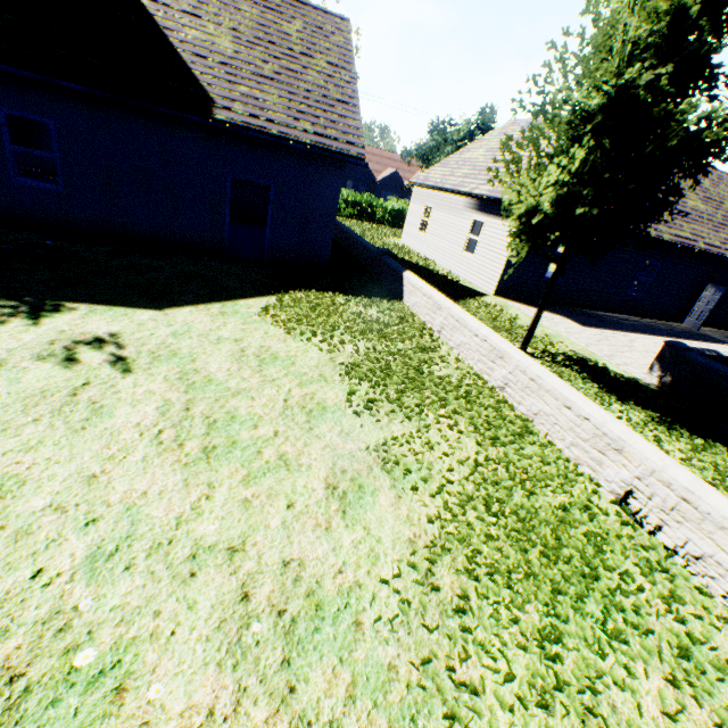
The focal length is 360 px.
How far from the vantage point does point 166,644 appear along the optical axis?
234 cm

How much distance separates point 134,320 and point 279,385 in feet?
9.62

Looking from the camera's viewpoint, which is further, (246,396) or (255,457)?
(246,396)

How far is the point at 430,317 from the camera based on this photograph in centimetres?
912

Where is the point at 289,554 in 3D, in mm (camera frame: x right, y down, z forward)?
(-627, 1604, 3064)

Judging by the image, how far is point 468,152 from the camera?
811 inches

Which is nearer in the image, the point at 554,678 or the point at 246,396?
the point at 554,678

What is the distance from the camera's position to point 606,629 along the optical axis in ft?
9.88

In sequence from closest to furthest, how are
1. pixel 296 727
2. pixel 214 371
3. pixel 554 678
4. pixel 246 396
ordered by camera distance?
1. pixel 296 727
2. pixel 554 678
3. pixel 246 396
4. pixel 214 371

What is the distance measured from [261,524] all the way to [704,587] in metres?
4.51

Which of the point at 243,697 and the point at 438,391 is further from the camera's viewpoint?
the point at 438,391

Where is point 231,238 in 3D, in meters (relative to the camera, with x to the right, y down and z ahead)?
(-4.86, -4.61, 13.34)

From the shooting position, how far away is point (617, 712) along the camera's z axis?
2562mm

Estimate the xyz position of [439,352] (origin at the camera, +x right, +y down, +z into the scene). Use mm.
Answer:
(1624, -256, 7812)

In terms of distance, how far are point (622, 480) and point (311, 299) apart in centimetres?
705

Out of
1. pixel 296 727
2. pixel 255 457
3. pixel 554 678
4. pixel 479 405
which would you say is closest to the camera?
pixel 296 727

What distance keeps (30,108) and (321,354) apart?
918cm

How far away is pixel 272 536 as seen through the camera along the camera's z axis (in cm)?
318

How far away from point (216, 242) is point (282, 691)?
10986mm

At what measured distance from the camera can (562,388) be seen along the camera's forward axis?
18.0ft

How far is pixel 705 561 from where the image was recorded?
3.72 metres

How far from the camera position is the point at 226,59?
10.2 metres

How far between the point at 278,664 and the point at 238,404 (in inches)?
116
